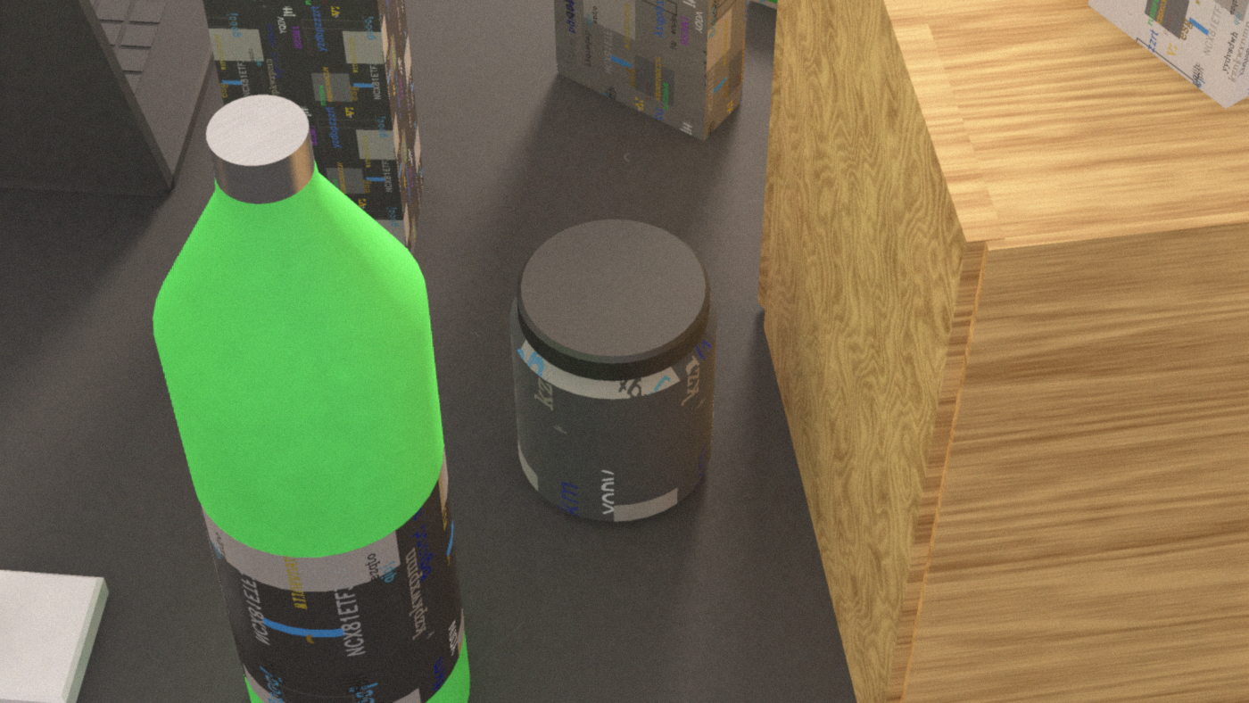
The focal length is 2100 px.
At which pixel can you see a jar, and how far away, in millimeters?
(614, 369), 830 millimeters

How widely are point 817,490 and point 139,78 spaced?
16.82 inches

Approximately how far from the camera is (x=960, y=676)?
77.7 centimetres

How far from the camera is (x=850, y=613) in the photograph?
84.3 cm

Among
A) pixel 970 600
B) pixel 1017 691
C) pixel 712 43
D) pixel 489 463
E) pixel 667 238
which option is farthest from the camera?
pixel 712 43

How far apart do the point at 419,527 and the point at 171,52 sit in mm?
450

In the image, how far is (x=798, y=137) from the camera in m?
0.841

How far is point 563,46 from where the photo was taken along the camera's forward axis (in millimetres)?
1077

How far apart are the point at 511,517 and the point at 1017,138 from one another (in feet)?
1.164

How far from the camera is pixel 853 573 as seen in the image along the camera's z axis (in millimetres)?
827

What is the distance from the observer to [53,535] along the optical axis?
90.5cm

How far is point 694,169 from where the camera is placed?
1049mm

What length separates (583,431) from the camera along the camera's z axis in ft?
2.812

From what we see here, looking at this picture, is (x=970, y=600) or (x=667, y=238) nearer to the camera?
(x=970, y=600)

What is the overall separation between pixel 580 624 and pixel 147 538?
192 millimetres

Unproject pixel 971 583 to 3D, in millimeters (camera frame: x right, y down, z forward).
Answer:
(120, 80, 729)

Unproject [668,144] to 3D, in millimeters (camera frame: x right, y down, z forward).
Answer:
(22, -104, 1060)
